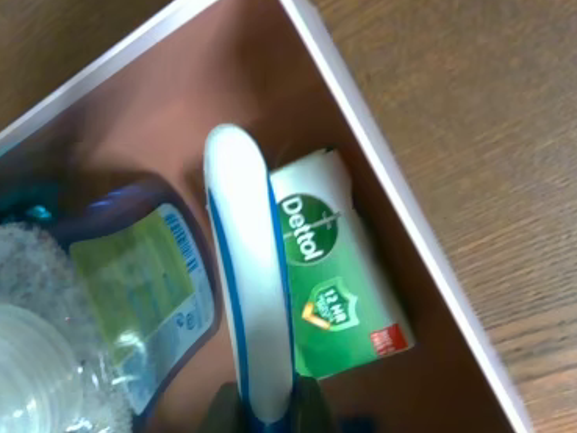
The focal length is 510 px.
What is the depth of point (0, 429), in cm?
12.4
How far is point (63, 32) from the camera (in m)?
0.236
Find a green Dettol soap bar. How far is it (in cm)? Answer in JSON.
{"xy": [349, 322], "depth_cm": 20.2}
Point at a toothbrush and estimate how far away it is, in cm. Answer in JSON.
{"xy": [246, 261], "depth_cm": 8.0}
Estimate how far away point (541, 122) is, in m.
0.193
